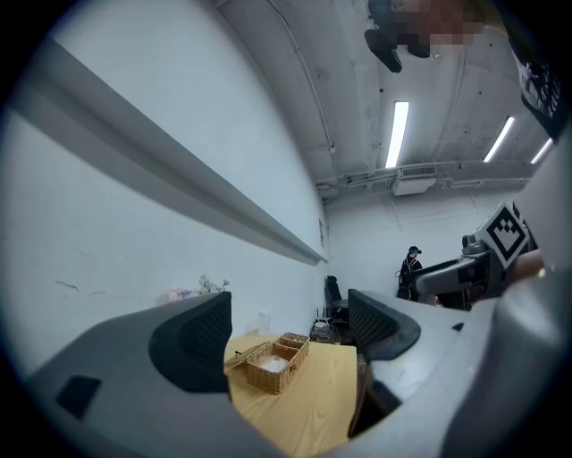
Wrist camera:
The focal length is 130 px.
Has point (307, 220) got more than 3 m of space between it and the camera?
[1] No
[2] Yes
1
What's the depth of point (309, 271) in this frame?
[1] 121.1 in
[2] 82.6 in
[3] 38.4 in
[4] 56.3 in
2
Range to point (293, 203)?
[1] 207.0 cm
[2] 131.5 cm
2
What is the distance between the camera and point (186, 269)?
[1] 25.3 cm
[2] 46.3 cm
2
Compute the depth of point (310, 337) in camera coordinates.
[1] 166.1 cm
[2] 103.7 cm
1
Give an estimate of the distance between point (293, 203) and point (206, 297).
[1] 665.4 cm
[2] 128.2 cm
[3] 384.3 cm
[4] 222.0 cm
2
